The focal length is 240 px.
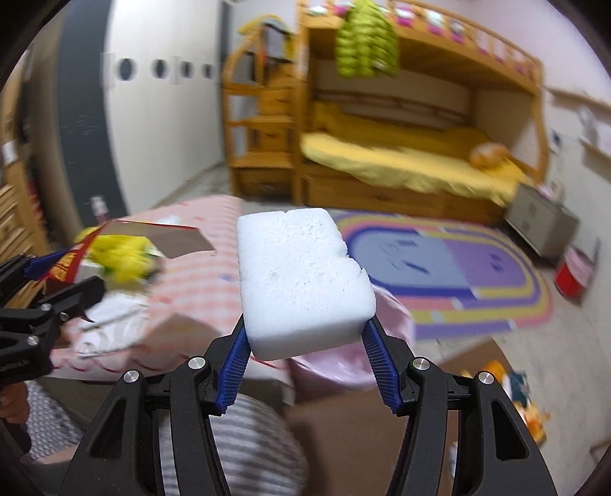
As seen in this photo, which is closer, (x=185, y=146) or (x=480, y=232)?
(x=480, y=232)

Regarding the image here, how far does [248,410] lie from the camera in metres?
0.17

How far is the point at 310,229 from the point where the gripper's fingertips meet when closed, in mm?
58

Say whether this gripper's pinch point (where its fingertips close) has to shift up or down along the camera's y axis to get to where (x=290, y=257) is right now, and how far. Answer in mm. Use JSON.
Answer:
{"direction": "up", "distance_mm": 38}

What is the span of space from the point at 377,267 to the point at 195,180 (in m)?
1.84

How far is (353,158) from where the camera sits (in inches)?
49.43

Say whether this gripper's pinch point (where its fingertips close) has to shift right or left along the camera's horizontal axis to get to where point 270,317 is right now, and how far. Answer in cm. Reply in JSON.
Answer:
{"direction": "left", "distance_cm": 1.8}

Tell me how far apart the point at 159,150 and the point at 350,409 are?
1.90 metres

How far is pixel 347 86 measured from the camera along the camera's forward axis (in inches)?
81.22

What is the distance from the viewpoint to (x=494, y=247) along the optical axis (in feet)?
3.86

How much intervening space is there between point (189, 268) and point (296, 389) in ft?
0.97

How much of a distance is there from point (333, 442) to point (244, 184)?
159.5 centimetres

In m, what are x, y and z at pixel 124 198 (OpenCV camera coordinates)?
(-1.170, -0.388, 1.126)

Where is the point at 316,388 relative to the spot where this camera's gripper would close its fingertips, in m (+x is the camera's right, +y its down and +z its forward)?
(0.012, 0.189, 0.238)

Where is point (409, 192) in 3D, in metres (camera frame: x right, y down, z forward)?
(0.619, -0.416, 1.320)

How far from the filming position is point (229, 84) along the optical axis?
1.08m

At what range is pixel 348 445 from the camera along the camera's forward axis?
0.779ft

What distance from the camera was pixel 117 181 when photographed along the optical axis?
40.25 inches

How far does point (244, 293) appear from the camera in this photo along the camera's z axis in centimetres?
11.2

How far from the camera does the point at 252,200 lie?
5.208ft

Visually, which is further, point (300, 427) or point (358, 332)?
point (300, 427)

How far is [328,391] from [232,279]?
0.24 m

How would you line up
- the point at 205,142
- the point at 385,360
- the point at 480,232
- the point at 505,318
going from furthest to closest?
the point at 205,142
the point at 480,232
the point at 505,318
the point at 385,360

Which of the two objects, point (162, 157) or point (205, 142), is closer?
point (162, 157)

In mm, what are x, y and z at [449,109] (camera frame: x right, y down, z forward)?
(1673, -1790, 2008)

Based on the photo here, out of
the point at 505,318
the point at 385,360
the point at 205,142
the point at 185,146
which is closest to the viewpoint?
the point at 385,360

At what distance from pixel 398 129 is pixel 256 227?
99.15 inches
